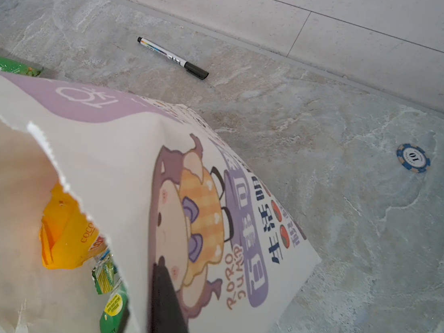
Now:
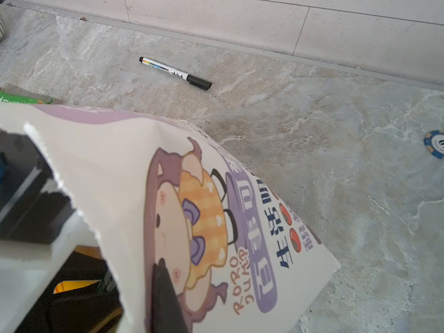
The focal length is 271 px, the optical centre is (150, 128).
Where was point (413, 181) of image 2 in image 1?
[384, 187]
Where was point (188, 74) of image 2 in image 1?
[186, 62]
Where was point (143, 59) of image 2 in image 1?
[141, 39]
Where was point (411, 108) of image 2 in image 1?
[388, 121]
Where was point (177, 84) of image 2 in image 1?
[174, 70]
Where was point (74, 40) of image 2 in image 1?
[70, 10]
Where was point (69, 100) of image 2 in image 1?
[61, 71]
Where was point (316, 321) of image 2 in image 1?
[288, 308]
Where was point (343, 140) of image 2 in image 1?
[327, 143]
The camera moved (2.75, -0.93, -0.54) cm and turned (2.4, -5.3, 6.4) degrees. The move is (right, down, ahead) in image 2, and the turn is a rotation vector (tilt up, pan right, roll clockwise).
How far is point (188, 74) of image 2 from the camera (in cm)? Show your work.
In image 1: (186, 62)
Lens distortion: small, but non-square pixels can throw off triangulation
Depth by eye ~ 45.8 cm
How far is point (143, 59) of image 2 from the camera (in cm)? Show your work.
In image 1: (141, 39)
Lens distortion: small, but non-square pixels can throw off triangulation
Depth by eye ~ 49.7 cm
